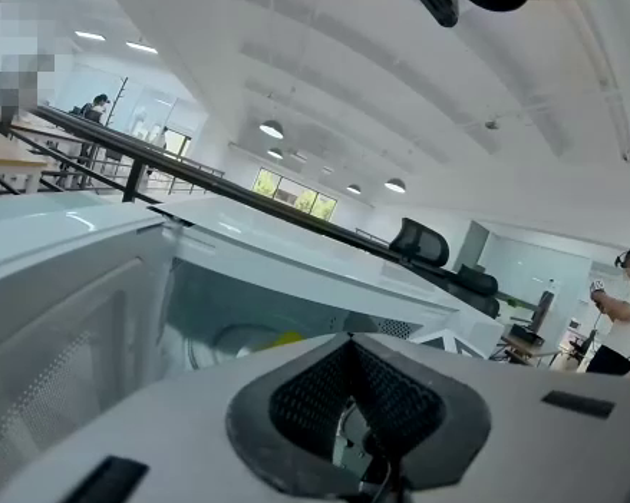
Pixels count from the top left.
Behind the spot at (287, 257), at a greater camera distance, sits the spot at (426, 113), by 3.06 meters.
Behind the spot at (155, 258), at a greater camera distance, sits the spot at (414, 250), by 0.81 meters.
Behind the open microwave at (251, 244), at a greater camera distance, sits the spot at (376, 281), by 0.05 meters.
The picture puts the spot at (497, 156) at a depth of 3.20 meters.
